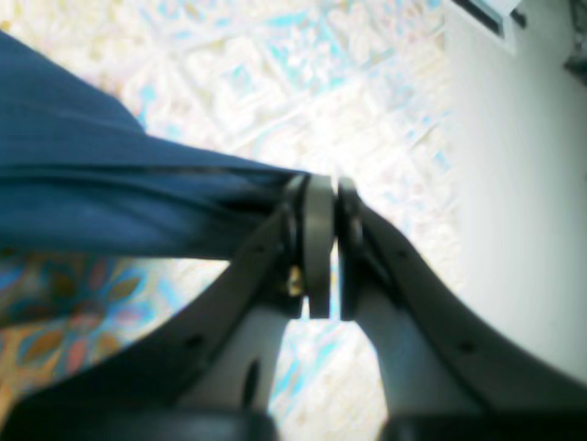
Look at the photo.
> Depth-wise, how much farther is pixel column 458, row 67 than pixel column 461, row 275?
11.0 cm
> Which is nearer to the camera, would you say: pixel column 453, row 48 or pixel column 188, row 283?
pixel column 188, row 283
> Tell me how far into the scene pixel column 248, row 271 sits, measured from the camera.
7.9 cm
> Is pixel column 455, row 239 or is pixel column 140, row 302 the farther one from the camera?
pixel column 455, row 239
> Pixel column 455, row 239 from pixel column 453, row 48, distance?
29.6 cm
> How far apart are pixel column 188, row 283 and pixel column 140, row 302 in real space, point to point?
3.0 cm
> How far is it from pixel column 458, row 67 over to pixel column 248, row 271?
51.2 cm
